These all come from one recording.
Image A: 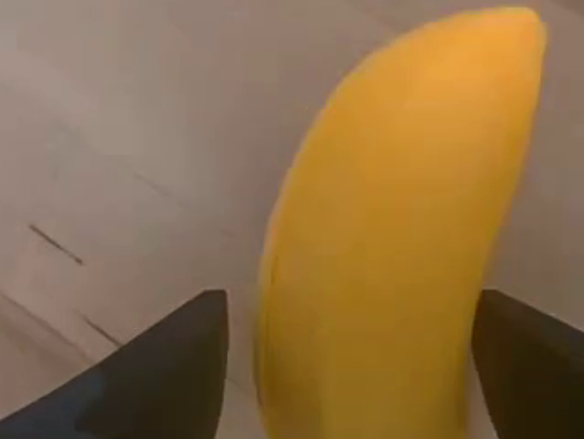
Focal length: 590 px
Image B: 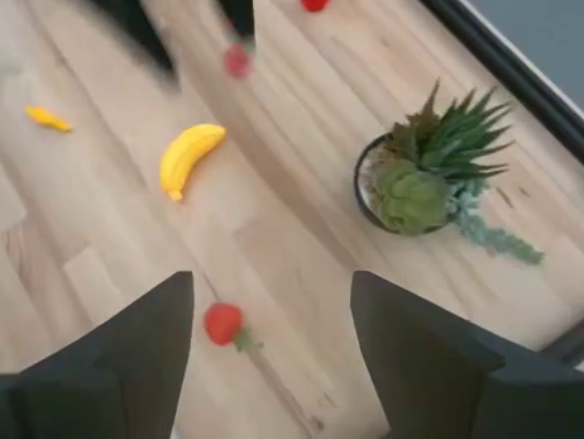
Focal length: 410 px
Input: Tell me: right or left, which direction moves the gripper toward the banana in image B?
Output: left
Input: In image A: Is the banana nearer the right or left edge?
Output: right
